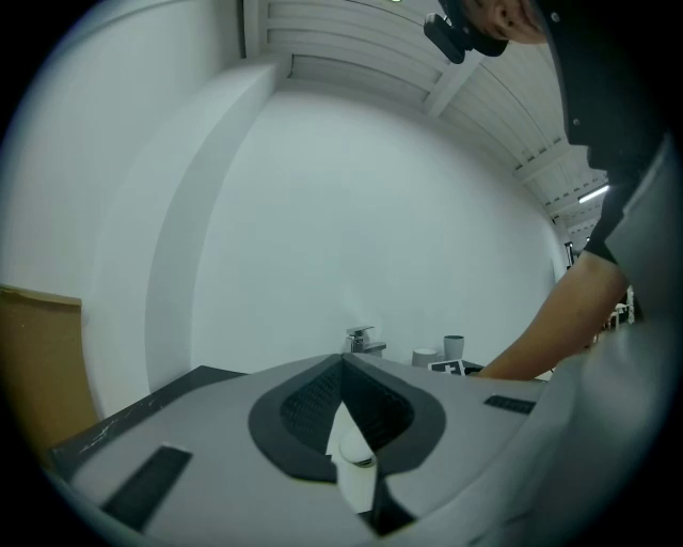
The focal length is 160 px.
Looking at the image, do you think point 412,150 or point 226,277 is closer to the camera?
point 226,277

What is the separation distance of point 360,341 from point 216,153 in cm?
87.6

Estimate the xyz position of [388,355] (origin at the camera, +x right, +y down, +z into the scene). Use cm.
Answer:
(17.5, 30.9, 55.4)

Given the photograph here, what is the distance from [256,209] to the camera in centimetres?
54.2

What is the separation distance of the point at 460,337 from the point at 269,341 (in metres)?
0.72

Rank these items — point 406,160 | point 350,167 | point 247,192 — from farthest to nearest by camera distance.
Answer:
point 406,160, point 350,167, point 247,192

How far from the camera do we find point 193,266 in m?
0.44

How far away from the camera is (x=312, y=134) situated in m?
0.68

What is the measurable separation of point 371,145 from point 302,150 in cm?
39.1

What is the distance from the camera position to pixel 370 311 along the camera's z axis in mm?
571

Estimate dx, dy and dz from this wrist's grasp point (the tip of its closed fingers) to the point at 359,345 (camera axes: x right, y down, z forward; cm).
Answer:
(4.4, 17.2, 36.2)

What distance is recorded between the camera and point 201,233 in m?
0.46

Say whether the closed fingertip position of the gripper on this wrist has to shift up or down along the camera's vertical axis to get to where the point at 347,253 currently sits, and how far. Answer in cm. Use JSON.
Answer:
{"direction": "up", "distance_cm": 12.5}

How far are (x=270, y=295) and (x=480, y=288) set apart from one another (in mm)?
1045

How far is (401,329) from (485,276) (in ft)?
2.21

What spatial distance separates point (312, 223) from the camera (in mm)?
582

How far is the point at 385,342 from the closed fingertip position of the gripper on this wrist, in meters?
0.52

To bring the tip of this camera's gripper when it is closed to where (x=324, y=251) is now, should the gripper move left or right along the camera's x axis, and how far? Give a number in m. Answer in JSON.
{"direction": "left", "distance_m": 0.071}

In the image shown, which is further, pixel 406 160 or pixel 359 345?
pixel 406 160

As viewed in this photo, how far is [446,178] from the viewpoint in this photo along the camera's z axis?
0.86 metres

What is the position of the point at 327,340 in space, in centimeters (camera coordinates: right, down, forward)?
(-5.1, 22.7, 51.7)

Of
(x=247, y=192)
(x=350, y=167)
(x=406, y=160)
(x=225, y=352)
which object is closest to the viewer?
(x=225, y=352)

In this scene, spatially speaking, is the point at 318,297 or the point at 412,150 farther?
the point at 412,150

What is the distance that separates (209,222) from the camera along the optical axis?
489mm

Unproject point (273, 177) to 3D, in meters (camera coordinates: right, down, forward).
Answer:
(-0.284, -0.394, 0.582)

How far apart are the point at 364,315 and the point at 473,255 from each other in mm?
747

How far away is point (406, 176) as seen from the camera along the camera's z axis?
29.89 inches
